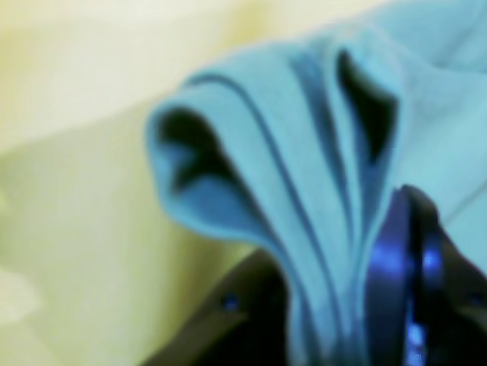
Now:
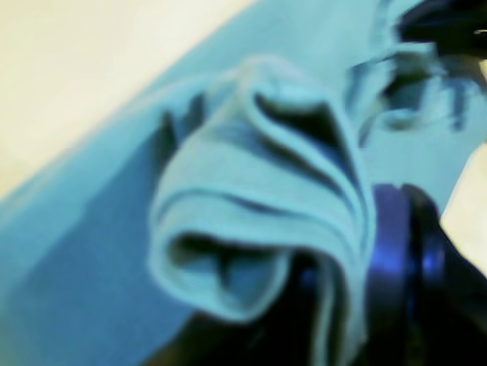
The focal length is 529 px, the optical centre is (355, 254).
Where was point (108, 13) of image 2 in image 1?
out of view
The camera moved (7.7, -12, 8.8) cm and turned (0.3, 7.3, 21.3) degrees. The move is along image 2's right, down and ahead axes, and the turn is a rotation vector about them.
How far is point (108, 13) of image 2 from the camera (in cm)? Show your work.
In image 1: out of view, so can't triangulate
Depth ~ 20.6 cm
